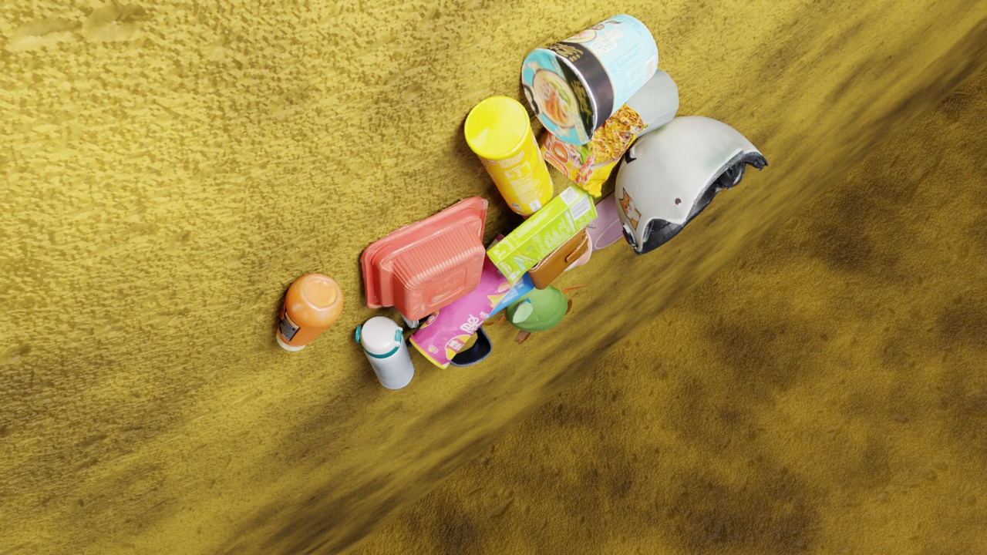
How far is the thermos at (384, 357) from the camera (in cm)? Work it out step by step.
Edges: (369, 318), (408, 384)
True size parallel to the image plane ≈ 12.5 cm
Size in the image = √((408 - 369)² + (384 - 318)²) = 77 px
Focal length ≈ 710 px
Distance = focal length × true size / size in the image = 710 × 12.5 / 77 = 115.3 cm
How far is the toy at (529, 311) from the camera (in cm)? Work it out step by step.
Edges: (486, 324), (583, 287)
True size parallel to the image plane ≈ 21.0 cm
Size in the image = √((583 - 486)² + (324 - 287)²) = 104 px
Distance = focal length × true size / size in the image = 710 × 21.0 / 104 = 143.4 cm
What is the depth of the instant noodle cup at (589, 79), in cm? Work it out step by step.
Edges: (639, 20), (539, 121)
True size parallel to the image plane ≈ 15.3 cm
Size in the image = √((639 - 539)² + (121 - 20)²) = 142 px
Distance = focal length × true size / size in the image = 710 × 15.3 / 142 = 76.5 cm
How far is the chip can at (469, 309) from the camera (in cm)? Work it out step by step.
Edges: (501, 273), (423, 356)
True size parallel to the image plane ≈ 17.0 cm
Size in the image = √((501 - 423)² + (356 - 273)²) = 114 px
Distance = focal length × true size / size in the image = 710 × 17.0 / 114 = 105.9 cm
